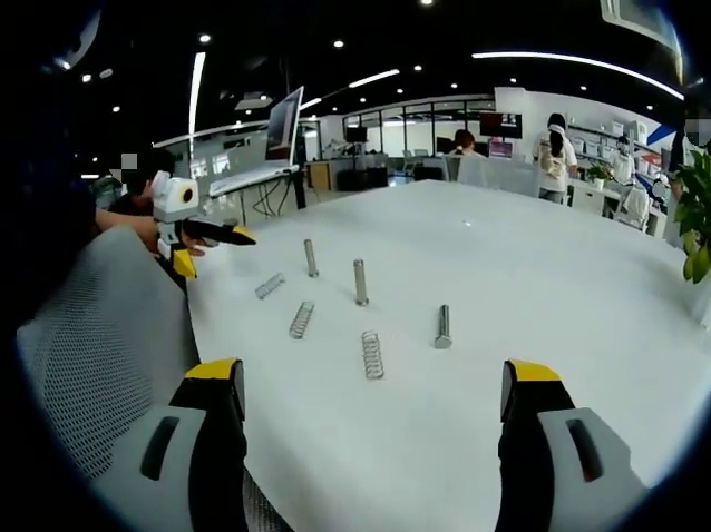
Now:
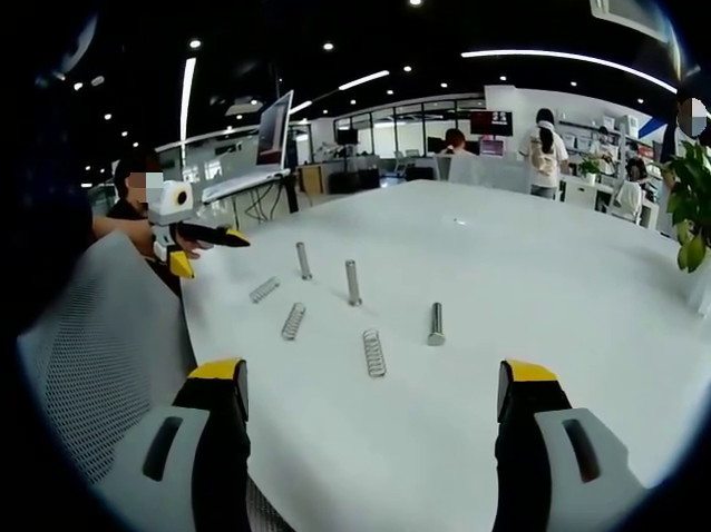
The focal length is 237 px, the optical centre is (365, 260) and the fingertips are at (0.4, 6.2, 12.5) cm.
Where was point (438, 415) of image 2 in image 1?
[444, 417]
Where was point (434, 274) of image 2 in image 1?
[441, 276]
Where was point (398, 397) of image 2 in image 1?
[400, 400]
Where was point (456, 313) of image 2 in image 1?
[463, 314]
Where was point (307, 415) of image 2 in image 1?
[313, 414]
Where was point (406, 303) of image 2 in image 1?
[413, 304]
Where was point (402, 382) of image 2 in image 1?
[406, 384]
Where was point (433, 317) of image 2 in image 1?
[441, 320]
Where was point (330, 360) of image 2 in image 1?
[337, 359]
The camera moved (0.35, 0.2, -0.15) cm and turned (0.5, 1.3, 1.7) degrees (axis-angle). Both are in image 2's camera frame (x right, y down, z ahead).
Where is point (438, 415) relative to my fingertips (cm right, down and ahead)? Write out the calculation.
Match in image 1: (444, 417)
Lens distortion: too large to triangulate
Depth ≈ 14.6 cm
Right of the camera ≈ 5.6 cm
Down from the camera ≈ 11.9 cm
From the fingertips = (right, down, depth) − fingertips = (5.6, 11.9, 14.6) − (0.4, 6.2, 12.5) = (5.2, 5.7, 2.1) cm
Between the fingers? no
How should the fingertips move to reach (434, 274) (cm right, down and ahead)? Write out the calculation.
Match in image 1: (441, 276)
Lens distortion: small
With the camera's turn undone = (441, 276) rotated by (-0.5, -1.3, -1.7) degrees = (436, 276)
Disparity in x = 436 − 434 = 2 px, too small to triangulate
Depth ≈ 33.6 cm
Right of the camera ≈ 10.0 cm
Down from the camera ≈ 2.1 cm
From the fingertips = (right, down, depth) − fingertips = (10.0, 2.1, 33.6) − (0.4, 6.2, 12.5) = (9.6, -4.1, 21.1) cm
Between the fingers? no
